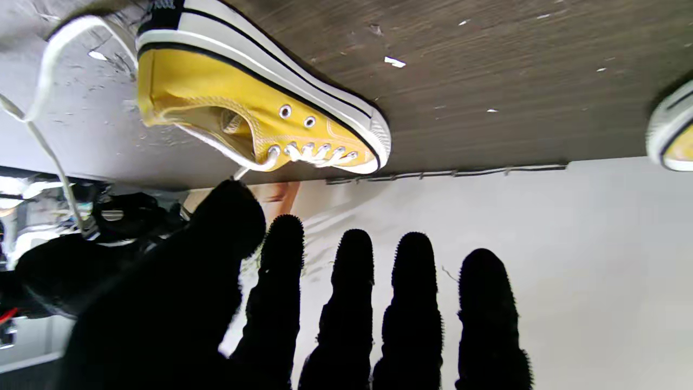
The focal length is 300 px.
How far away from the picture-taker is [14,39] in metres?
0.194

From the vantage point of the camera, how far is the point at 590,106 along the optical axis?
0.242 m

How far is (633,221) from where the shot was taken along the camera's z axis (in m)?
0.350

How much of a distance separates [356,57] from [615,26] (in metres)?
0.140

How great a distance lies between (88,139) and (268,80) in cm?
39.1

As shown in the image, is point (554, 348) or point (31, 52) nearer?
point (31, 52)

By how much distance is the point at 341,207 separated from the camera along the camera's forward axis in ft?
1.799

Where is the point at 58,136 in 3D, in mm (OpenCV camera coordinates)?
(-380, -102, 399)

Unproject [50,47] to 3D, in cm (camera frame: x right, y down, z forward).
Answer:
(-19.5, -11.2, 19.8)

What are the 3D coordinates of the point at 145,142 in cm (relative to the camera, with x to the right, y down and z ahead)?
(-27.5, -9.8, 42.6)

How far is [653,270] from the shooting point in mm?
332

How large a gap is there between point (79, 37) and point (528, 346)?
53.5 cm

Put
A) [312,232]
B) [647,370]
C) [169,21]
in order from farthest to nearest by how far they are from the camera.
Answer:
1. [312,232]
2. [647,370]
3. [169,21]

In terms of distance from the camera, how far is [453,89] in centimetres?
23.0

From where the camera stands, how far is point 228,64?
6.05 inches

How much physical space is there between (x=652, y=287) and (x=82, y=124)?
69.3cm

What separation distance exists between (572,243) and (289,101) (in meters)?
0.396

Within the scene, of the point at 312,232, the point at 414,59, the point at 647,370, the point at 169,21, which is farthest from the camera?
the point at 312,232

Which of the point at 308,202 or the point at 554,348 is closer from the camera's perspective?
the point at 554,348

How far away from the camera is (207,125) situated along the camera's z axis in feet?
0.588

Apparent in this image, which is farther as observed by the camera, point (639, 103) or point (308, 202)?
point (308, 202)

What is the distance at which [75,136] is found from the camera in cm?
40.2

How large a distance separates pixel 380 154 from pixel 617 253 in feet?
1.048
